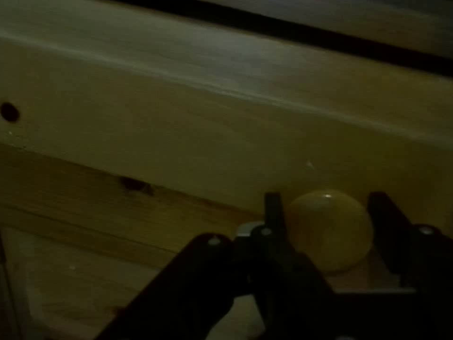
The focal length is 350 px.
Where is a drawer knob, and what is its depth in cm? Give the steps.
Pixel: (329, 233)
Edges: (321, 189), (339, 271)
Size in pixels = √((339 − 321)² + (271 − 189)²) = 84 px
Actual size ≈ 4.1 cm
Distance = focal length × actual size ÷ size in pixels = 350 × 4.1 ÷ 84 = 17.1 cm
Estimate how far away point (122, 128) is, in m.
0.176
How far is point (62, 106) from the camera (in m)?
0.177
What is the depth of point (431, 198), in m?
0.163
